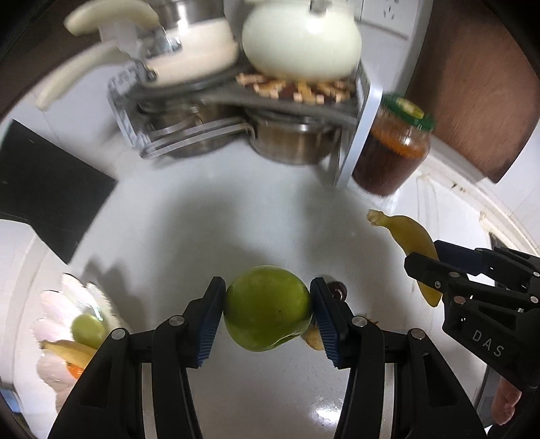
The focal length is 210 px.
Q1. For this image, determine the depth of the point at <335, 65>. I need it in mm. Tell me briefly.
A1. 176 millimetres from the camera.

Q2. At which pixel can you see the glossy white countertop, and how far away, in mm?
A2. <236, 216>, 267 millimetres

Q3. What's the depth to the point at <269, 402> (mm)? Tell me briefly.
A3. Approximately 158 millimetres.

